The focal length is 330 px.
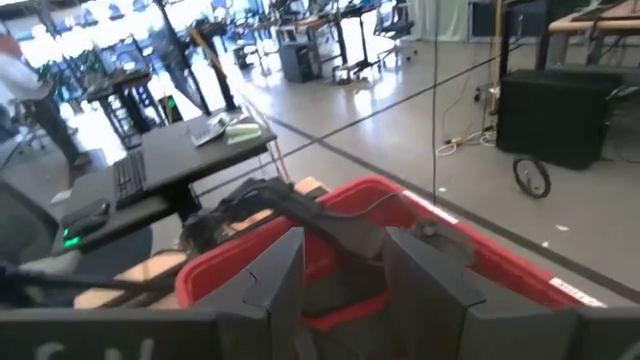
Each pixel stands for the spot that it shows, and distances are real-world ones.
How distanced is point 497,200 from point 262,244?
1.814m

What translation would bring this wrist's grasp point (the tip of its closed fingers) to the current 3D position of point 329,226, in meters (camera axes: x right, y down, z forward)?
(0.008, 0.049, 0.396)

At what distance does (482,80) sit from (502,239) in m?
2.593

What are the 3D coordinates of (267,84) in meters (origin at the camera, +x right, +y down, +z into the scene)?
(-0.887, -1.741, 5.743)

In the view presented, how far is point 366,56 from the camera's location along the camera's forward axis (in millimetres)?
5007

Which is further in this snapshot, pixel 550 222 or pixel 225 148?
pixel 550 222

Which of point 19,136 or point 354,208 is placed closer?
point 354,208

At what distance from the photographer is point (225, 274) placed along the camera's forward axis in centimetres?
59.5

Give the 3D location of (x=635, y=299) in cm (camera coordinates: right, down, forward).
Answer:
(129.7, 47.5, 131.6)

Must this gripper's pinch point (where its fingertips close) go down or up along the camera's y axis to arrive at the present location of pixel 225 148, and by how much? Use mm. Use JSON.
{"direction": "up", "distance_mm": 139}

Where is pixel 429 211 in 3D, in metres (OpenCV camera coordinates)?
(0.192, 0.049, 0.556)

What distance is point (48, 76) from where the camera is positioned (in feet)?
13.177

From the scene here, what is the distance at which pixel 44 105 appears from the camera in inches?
151.85

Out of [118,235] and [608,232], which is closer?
[118,235]

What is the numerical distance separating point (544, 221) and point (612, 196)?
0.431 meters

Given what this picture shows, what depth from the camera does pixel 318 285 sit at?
690 millimetres

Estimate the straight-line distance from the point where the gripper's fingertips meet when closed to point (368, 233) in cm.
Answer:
40.1

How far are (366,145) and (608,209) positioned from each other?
179.4 cm

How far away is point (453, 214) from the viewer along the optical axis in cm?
196.4

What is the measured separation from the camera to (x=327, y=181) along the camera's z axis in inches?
106.68

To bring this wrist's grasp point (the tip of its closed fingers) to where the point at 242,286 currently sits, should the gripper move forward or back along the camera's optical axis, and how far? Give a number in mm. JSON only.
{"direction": "back", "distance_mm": 43}

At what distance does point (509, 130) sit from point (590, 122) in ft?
1.454

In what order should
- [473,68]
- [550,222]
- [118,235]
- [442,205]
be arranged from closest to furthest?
[118,235] < [550,222] < [442,205] < [473,68]

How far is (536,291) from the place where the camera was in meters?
0.403

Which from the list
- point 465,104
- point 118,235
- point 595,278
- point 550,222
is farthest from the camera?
point 465,104

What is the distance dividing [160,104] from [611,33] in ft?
13.932

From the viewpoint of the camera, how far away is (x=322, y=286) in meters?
0.685
